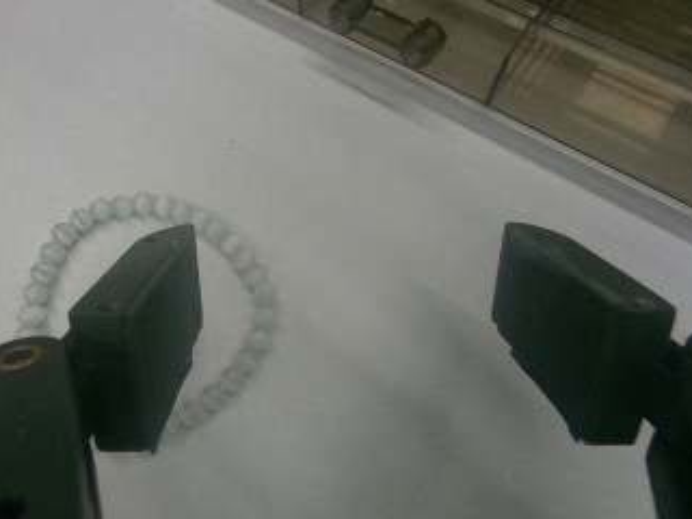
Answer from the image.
Measured from the camera, is pixel (563,260) farther than pixel (282,280)? (yes/no)
Answer:
No
Say whether pixel (156,308) is located less than 10 centimetres from the camera that shot this. (yes/no)
Answer:
Yes
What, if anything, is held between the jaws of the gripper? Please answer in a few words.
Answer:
Nothing; the jaws are open.
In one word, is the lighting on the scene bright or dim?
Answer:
Dim
Which is at less depth: pixel (524,437) or the small dark handle seen at (388,31)?
Answer:
It looks like pixel (524,437) is nearer.
From the camera's point of view, which is nearer: pixel (152,254) or pixel (593,241)?
Answer:
It looks like pixel (152,254) is nearer.
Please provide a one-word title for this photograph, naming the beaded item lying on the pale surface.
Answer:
Bracelet
